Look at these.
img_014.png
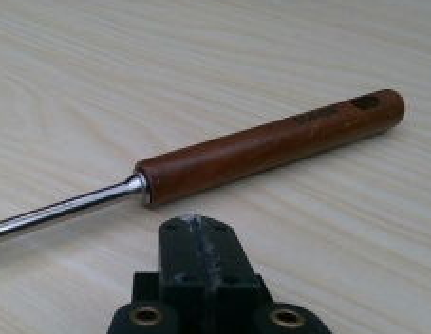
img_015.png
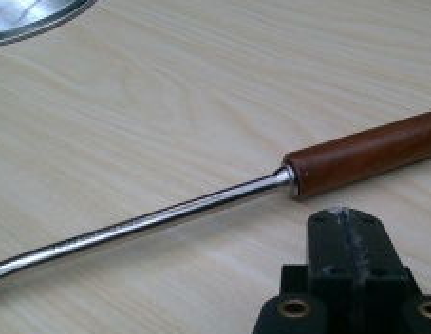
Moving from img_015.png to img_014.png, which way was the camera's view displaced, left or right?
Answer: right
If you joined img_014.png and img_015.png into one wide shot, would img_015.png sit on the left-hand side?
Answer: yes
